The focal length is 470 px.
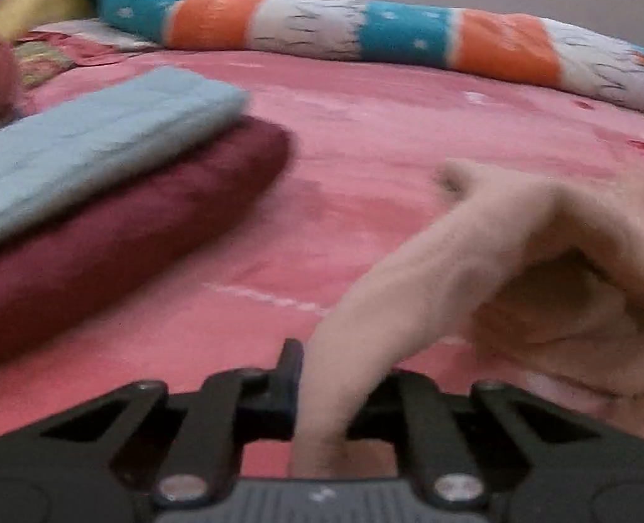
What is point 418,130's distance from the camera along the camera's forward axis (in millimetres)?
594

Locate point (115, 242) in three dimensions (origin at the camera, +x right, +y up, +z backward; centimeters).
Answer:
(-14.5, 1.2, -30.6)

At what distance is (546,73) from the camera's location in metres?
0.825

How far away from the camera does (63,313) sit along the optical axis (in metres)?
0.284

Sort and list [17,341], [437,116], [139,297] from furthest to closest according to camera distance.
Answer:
[437,116] → [139,297] → [17,341]

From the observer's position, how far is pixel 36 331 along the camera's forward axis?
0.273 m

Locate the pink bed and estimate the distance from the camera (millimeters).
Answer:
[357,152], 535 millimeters

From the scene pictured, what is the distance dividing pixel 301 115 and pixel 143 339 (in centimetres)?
41.5

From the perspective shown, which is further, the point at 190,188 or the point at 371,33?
the point at 371,33

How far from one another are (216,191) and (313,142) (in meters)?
0.224

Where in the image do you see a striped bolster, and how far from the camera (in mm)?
(388,27), 890 mm

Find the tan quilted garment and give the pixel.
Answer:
[639, 253]

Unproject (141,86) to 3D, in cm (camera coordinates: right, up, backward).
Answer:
(-18.3, 17.5, -42.1)

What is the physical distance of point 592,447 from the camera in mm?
65

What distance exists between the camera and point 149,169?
35.9 centimetres

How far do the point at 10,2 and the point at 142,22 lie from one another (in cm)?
38.6

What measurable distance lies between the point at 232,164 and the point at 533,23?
2.918ft

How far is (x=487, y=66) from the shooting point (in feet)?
2.806

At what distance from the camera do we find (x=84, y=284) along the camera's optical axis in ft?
0.952

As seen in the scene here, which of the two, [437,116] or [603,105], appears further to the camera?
[603,105]
